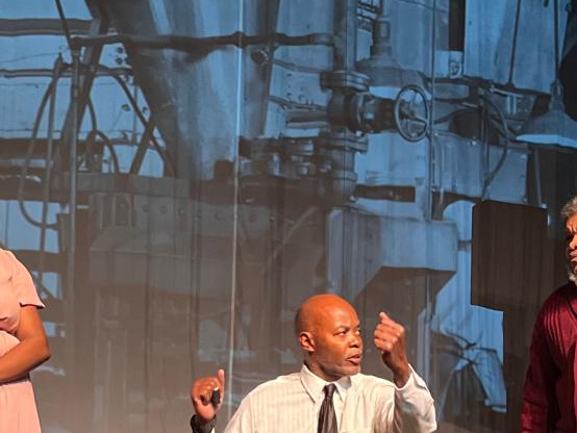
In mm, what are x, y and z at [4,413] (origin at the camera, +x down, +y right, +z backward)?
(499, -714, -3600)

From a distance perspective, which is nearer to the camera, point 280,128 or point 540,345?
point 540,345

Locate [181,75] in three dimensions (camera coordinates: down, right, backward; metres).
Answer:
(-0.56, -0.42, -5.75)

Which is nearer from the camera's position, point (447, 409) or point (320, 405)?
point (320, 405)

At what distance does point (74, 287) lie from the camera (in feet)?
18.2

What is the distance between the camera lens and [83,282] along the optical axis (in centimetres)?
557

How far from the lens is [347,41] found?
228 inches

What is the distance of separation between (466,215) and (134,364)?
1471 millimetres

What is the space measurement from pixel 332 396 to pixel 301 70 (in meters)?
2.39

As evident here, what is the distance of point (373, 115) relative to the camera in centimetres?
576

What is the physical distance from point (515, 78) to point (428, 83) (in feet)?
1.26

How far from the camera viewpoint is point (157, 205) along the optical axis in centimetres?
565

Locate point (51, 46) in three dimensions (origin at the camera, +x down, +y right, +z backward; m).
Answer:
(-0.67, -0.93, -5.73)

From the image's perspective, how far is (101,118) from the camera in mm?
5695

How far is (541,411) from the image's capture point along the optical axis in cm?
389

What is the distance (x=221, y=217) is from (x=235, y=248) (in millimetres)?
138

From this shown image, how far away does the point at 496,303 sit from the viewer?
5751mm

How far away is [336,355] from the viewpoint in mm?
3603

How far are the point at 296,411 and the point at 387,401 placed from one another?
238 millimetres

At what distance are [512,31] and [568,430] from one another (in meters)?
2.62
